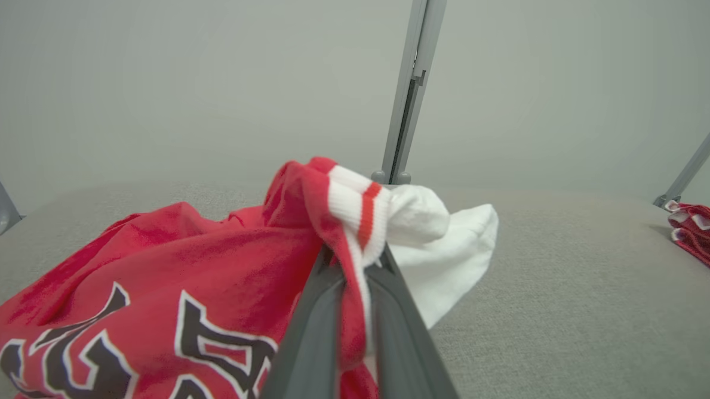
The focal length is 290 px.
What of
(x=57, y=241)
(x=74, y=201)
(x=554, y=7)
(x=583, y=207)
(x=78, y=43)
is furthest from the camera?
(x=554, y=7)

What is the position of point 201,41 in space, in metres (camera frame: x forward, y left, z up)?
(0.592, 0.308, 0.318)

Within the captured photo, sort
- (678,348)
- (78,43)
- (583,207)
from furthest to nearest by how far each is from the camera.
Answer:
(78,43) > (583,207) > (678,348)

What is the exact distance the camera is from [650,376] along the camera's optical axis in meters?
0.219

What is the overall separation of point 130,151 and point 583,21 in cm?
110.5

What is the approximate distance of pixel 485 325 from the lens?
244 mm

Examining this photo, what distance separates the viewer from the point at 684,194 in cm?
96.2

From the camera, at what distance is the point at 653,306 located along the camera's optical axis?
283 millimetres

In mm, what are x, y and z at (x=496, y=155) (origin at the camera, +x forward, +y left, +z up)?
(830, -406, 126)

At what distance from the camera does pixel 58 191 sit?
70.2 cm

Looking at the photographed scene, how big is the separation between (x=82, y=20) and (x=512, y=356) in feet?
2.804

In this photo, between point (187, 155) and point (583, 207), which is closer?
point (583, 207)

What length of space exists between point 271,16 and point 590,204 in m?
0.703

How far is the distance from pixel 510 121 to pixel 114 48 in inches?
36.25

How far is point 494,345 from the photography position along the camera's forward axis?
0.229m

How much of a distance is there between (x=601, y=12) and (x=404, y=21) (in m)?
0.477

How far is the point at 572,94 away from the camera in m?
0.759

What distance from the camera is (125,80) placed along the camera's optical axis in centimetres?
60.6

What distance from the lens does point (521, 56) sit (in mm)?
690

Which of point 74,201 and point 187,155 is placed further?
point 187,155

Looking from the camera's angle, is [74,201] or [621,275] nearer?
[621,275]

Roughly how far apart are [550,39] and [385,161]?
0.487 m

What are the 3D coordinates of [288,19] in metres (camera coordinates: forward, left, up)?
(0.595, 0.134, 0.362)
